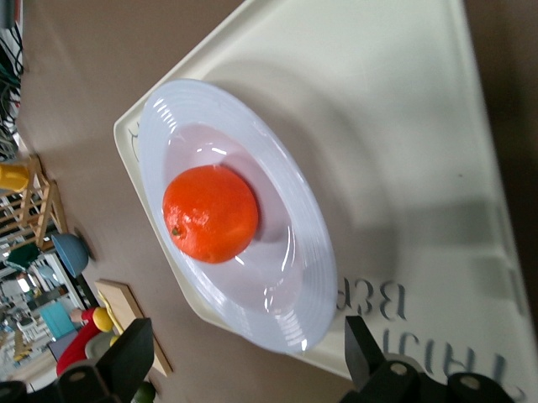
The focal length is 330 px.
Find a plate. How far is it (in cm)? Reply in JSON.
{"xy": [273, 293], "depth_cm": 27.0}
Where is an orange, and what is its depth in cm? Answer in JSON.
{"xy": [210, 207], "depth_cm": 21.4}
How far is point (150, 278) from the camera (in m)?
0.575
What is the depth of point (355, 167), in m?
0.183
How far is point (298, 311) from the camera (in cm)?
23.0
